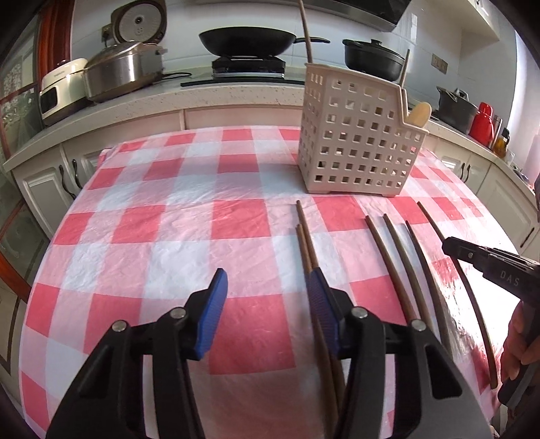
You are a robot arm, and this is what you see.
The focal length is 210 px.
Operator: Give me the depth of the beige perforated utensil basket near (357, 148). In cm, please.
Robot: 20.1 centimetres
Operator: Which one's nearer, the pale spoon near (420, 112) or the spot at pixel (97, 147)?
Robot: the pale spoon near (420, 112)
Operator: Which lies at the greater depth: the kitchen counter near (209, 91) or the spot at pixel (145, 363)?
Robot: the kitchen counter near (209, 91)
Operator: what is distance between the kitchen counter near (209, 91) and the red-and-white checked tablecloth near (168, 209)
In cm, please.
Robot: 26.0 centimetres
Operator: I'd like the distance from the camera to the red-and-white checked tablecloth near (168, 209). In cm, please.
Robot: 21.1 centimetres
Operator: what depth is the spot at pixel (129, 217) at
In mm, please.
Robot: 197 millimetres
